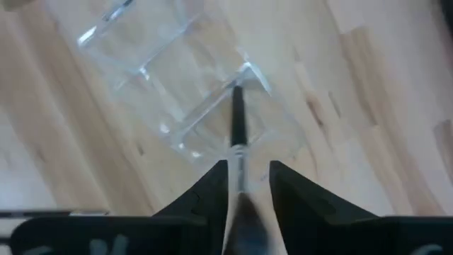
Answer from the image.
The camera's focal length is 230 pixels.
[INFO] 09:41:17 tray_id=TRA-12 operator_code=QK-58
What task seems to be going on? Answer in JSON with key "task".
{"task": "moving a thin tool held in a gripper over a clear square container"}
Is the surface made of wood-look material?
Yes, it has wood grain.
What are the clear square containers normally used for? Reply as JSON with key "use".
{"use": "holding small items or substances"}
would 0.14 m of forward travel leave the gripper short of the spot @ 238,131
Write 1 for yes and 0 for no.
0
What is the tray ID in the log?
TRA-12
